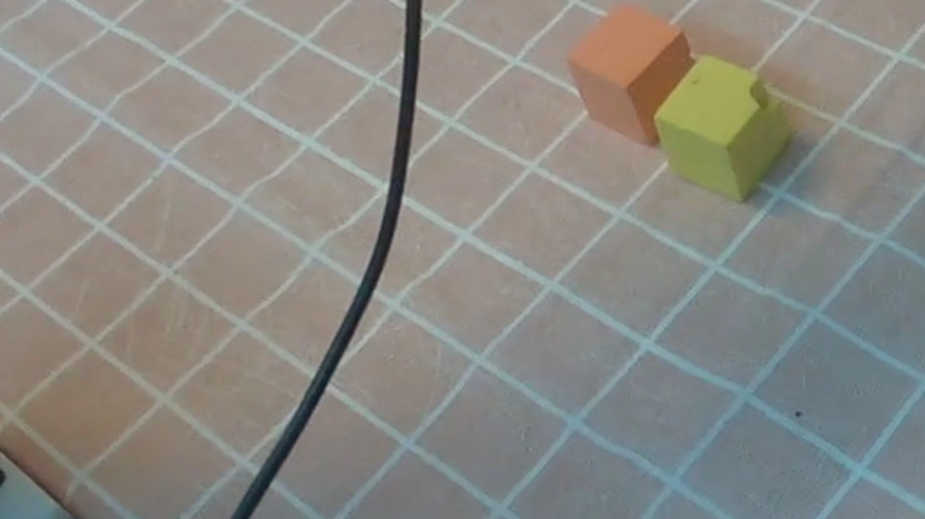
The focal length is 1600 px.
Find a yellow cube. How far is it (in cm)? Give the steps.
Pixel: (720, 126)
Opposite edges: (672, 92), (771, 164)
Span in pixels = √((771 − 672)² + (164 − 92)²) = 122 px
True span ≈ 4.7 cm
Distance from the camera = focal length × true span / span in pixels = 1600 × 4.7 / 122 = 61.6 cm
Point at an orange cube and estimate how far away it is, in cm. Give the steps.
Pixel: (633, 59)
Opposite edges: (601, 123), (652, 14)
Span in pixels = √((652 − 601)² + (123 − 14)²) = 120 px
True span ≈ 4.8 cm
Distance from the camera = focal length × true span / span in pixels = 1600 × 4.8 / 120 = 64.0 cm
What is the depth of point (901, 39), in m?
0.647
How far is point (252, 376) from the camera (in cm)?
61.8
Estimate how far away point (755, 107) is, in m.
0.600
